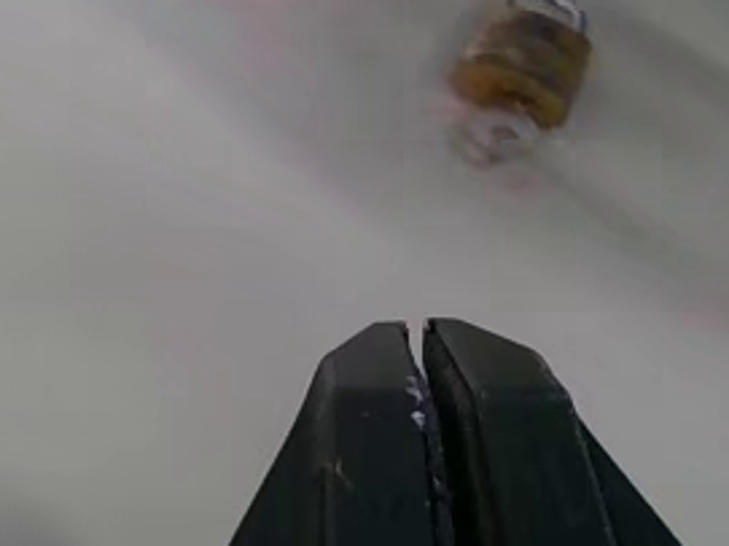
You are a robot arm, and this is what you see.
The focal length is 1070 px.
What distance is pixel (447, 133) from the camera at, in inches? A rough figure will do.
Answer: About 8 in
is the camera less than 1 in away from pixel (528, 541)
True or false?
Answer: False
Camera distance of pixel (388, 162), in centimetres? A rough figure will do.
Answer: About 19 cm
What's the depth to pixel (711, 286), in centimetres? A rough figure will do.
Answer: About 19 cm
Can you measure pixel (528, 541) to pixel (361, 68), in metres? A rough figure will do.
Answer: About 0.15 m
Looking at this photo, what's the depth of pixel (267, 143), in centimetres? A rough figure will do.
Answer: About 18 cm
